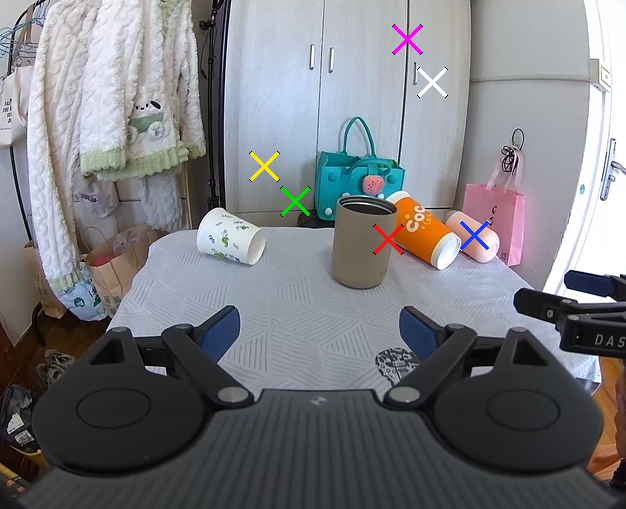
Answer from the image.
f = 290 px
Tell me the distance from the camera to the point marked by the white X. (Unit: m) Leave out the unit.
1.025
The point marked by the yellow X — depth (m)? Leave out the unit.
1.033
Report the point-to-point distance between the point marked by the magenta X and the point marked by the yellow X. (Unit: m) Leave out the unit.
0.783
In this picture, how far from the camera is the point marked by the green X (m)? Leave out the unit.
1.116
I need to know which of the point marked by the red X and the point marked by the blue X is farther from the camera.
point marked by the blue X
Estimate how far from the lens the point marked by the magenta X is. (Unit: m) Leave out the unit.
0.923
